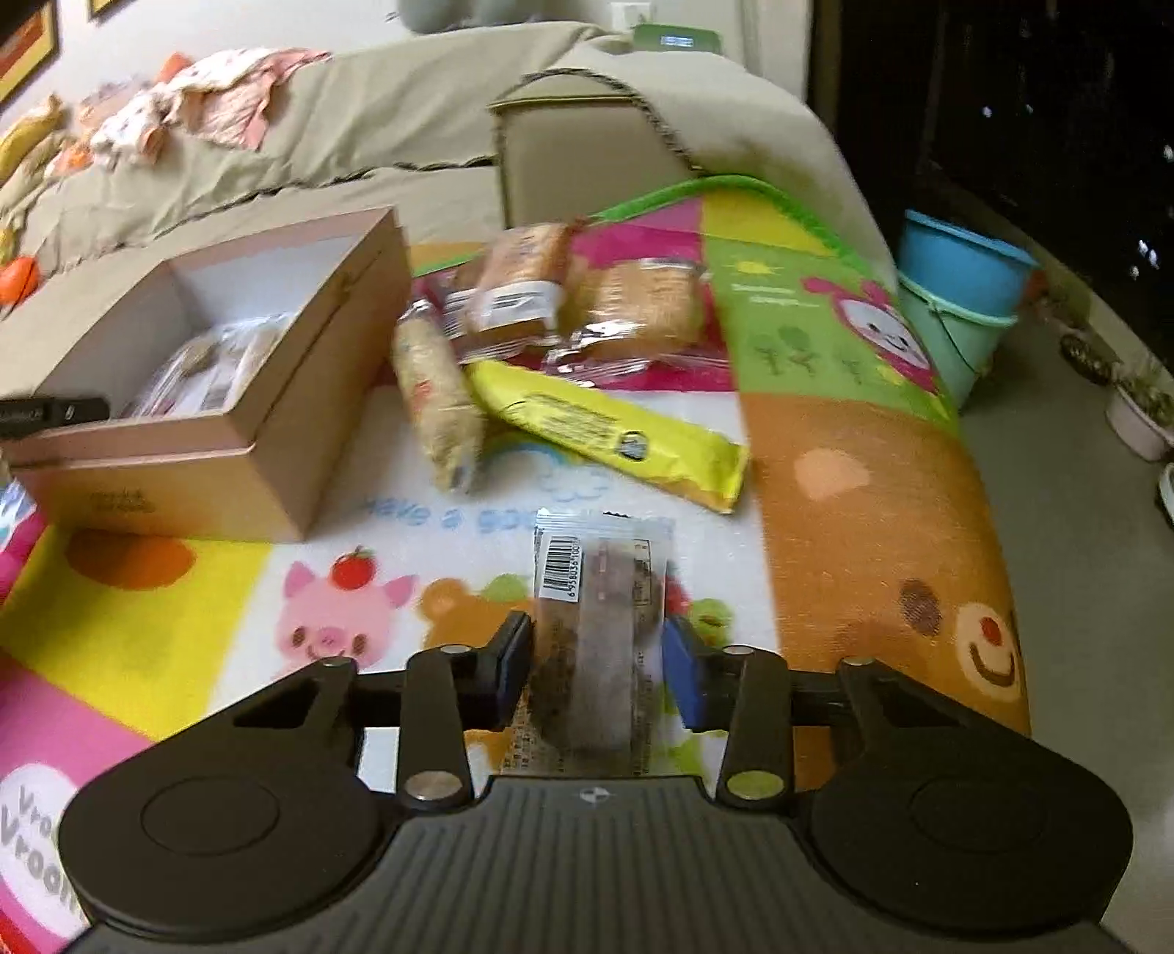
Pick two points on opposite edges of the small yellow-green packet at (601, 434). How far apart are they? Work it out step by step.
Physical size ≈ 2.6 cm
Endpoints: (592, 458), (616, 399)
Apparent size = √((616 − 592)² + (458 − 399)²) = 64 px
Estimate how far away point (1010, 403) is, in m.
1.132
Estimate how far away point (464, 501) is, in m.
0.211
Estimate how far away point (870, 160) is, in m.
0.634
